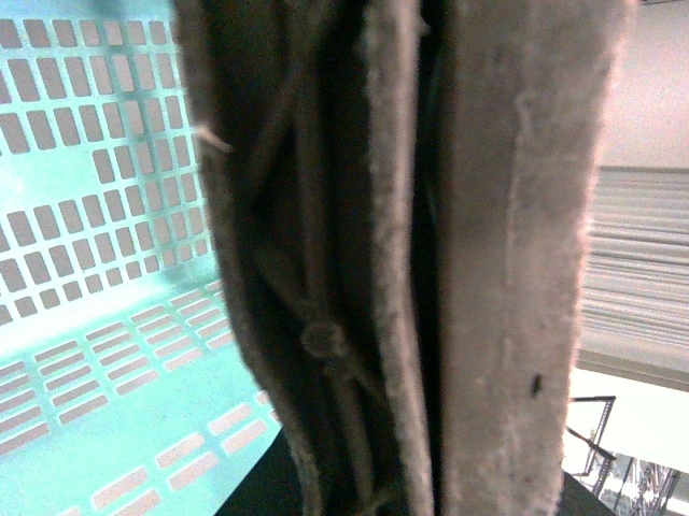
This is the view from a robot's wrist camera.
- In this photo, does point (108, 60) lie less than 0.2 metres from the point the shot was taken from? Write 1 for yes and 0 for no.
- 0
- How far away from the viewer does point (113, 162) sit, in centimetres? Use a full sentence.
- Point (113, 162) has a depth from the camera of 27.4 centimetres.
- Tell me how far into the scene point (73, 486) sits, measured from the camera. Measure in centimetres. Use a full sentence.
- The distance between the lens and point (73, 486) is 20.9 centimetres.
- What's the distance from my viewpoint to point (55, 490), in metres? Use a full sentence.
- From the viewpoint of this photo, point (55, 490) is 0.207 metres away.
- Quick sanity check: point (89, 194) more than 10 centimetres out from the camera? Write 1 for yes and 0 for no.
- 1
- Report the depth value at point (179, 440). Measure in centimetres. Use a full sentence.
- Point (179, 440) sits 22.9 centimetres from the camera.
